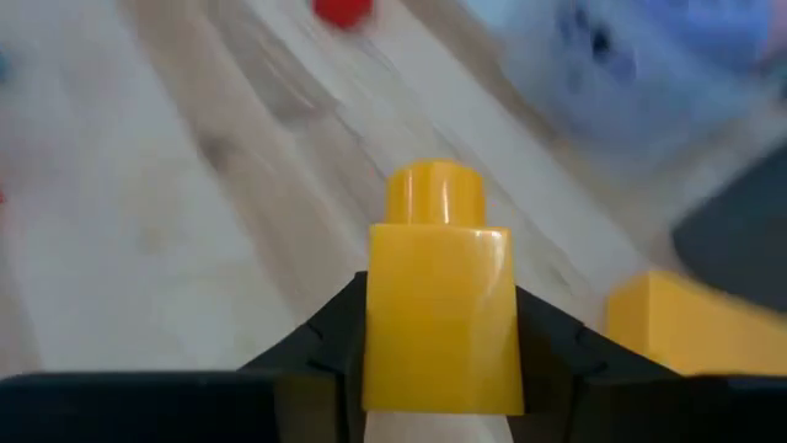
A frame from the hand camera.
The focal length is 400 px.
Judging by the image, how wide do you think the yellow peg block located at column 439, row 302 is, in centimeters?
approx. 3.1 cm
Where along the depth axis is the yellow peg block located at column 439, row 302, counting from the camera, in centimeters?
approx. 8.1 cm
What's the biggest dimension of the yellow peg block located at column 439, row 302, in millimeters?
approx. 55 mm
